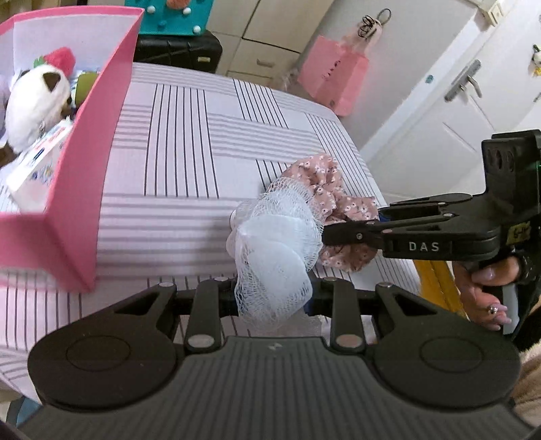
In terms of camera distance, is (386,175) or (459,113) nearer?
(459,113)

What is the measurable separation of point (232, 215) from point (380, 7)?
3.485 feet

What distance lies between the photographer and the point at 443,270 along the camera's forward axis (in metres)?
1.41

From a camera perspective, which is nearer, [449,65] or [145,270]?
[145,270]

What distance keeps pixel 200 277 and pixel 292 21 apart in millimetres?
1210

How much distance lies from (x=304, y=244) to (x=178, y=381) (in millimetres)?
89

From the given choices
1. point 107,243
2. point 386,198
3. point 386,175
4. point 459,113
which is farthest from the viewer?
point 386,198

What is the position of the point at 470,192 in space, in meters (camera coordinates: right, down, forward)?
(1.279, -0.113, 1.277)

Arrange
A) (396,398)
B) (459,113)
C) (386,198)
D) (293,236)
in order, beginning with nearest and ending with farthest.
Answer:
(396,398), (293,236), (459,113), (386,198)

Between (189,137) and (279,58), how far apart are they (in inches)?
43.36

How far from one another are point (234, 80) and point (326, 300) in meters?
0.40

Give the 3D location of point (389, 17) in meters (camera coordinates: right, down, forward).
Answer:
(0.446, -0.742, 0.689)

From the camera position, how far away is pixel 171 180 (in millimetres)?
227

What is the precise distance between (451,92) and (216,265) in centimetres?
97.8

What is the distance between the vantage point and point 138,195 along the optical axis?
20.2cm

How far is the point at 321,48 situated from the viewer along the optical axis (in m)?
0.90

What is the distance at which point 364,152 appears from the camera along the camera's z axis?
3.007ft

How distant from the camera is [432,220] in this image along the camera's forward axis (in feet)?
0.51

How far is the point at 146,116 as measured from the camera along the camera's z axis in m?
0.26

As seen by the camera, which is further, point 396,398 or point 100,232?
point 100,232

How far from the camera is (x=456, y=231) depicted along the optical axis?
0.408 ft

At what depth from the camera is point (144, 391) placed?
3.7 cm

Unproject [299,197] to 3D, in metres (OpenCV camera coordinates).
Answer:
(0.014, -0.006, 0.138)
